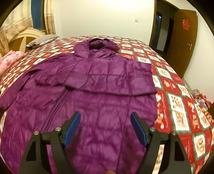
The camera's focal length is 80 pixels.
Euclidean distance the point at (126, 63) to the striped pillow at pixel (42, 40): 144.4 cm
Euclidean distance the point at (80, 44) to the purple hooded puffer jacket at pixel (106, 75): 28.7 cm
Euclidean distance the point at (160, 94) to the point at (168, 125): 10.4 cm
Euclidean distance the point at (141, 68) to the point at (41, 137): 30.7 cm
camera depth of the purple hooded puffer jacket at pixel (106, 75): 23.4 cm
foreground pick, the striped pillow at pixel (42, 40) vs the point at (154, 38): the striped pillow at pixel (42, 40)
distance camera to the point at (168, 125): 13.6 cm
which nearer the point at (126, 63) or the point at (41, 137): the point at (41, 137)
